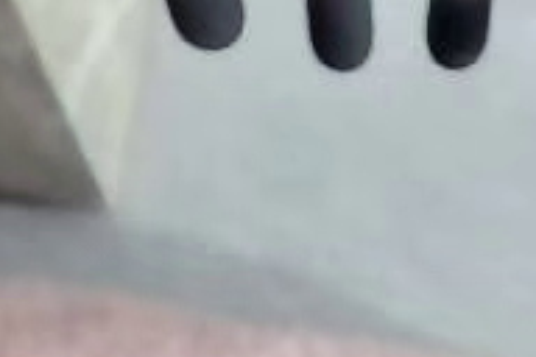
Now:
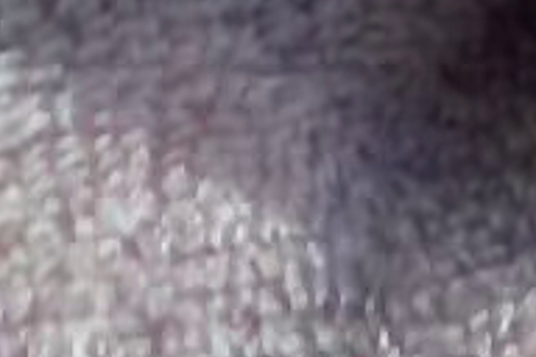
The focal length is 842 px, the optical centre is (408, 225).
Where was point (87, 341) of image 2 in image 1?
out of view
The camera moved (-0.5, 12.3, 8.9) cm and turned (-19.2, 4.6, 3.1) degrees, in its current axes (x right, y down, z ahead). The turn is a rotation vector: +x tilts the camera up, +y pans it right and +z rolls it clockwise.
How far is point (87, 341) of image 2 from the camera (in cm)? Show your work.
In image 1: out of view, so can't triangulate
Depth ≈ 7.8 cm
